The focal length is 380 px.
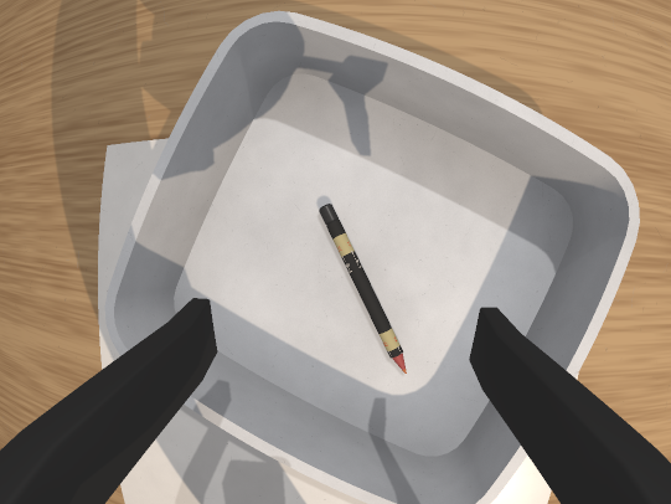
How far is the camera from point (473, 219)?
0.22 metres

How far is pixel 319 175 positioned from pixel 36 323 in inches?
11.97

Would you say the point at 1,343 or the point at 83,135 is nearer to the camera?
the point at 83,135

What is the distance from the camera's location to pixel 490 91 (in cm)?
15.6

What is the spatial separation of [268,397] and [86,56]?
34.2 centimetres

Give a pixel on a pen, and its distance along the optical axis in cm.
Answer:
(362, 284), 22.1 cm

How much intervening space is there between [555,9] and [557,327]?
0.23 metres

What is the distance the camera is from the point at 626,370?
0.21 m

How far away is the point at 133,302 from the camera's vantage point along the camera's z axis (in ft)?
0.66

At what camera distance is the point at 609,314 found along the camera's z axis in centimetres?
21.1

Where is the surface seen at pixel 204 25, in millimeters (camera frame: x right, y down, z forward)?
(-106, -181, 254)

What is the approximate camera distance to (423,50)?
0.753 feet

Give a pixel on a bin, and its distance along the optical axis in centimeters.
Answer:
[419, 231], 22.5 centimeters

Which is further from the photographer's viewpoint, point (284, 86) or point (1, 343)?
point (1, 343)

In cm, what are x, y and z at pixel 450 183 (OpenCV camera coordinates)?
(7.1, -4.2, 22.2)

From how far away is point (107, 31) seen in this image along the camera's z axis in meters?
0.27

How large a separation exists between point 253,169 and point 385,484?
0.21m

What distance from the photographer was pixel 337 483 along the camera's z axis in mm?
167

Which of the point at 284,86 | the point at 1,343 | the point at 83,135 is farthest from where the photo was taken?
the point at 1,343
